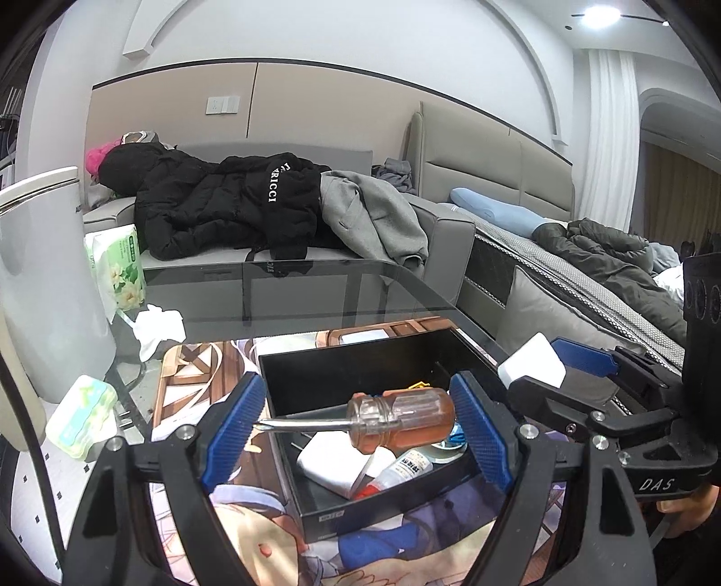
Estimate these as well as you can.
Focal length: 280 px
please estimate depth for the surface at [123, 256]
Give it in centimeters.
27.3
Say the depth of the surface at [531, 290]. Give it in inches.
27.7
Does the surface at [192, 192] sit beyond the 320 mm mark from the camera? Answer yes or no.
yes
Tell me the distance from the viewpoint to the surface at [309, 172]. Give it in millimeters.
777
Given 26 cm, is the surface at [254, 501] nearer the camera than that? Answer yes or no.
yes
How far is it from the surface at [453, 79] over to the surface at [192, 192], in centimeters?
163.2
